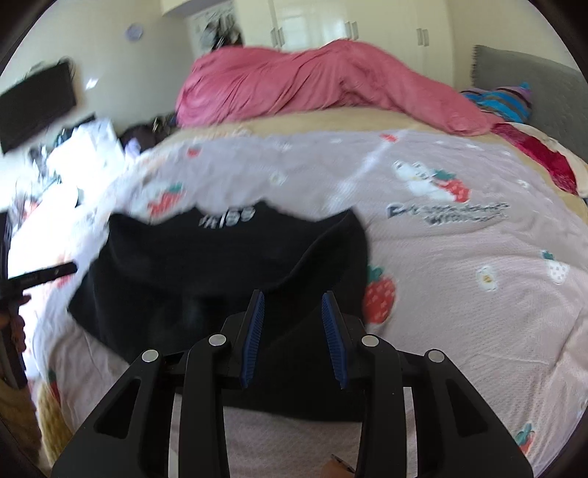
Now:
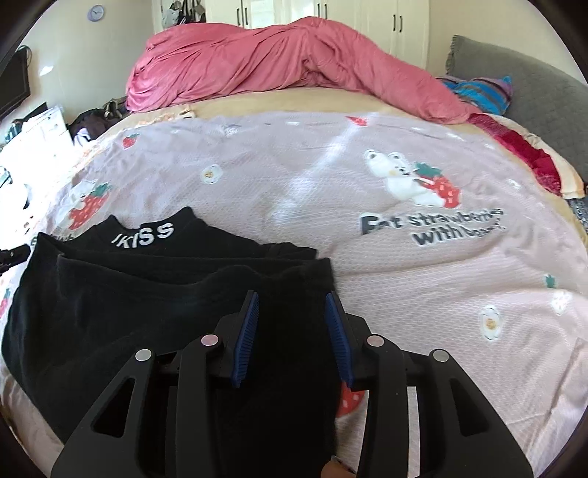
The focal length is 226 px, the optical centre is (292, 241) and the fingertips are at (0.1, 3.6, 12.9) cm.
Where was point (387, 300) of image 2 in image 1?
[405, 257]
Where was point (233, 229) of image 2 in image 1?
[299, 214]
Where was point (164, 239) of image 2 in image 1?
[245, 222]
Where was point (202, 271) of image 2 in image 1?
[270, 247]
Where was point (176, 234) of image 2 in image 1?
[257, 217]
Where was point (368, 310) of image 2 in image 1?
[391, 263]
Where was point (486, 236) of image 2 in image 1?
[487, 221]
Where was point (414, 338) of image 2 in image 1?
[424, 281]
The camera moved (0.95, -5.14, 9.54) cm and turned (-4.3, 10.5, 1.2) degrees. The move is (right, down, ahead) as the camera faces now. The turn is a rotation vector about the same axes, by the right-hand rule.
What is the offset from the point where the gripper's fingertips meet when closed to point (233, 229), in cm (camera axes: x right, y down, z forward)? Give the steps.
Same point in image 1: (299, 214)
Lens distortion: small
Corrected for the turn = (299, 214) rotated by (4.3, -10.5, -1.2) degrees = (256, 196)
Shift in y = 196 - 229 = -33 px
Pixels from centre = 196 - 241 = -45 px
Depth = (focal length * move down - pixels from centre * move ahead) / shift = (226 * (-5.14) - (-45) * 9.54) / (-33) = (-1161.64 - (-429.3)) / (-33) = -732.34 / (-33) = 22.2 cm
Right of the camera: about -6.0 cm
Down from the camera: about -1.2 cm
From the fingertips = (right, down, depth) - fingertips = (-6.0, -1.2, 22.2) - (0.1, 3.6, 12.9) = (-6.1, -4.8, 9.3) cm
If I closed now, would that point be between the fingertips? no
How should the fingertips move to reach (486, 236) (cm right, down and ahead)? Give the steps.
Same point in image 1: (487, 221)
Lens distortion: too large to triangulate
Depth: about 20.5 cm
Right of the camera: about 24.3 cm
Down from the camera: about -0.6 cm
From the fingertips = (right, down, depth) - fingertips = (24.3, -0.6, 20.5) - (0.1, 3.6, 12.9) = (24.2, -4.2, 7.6) cm
If I closed now, would that point be between the fingertips? no
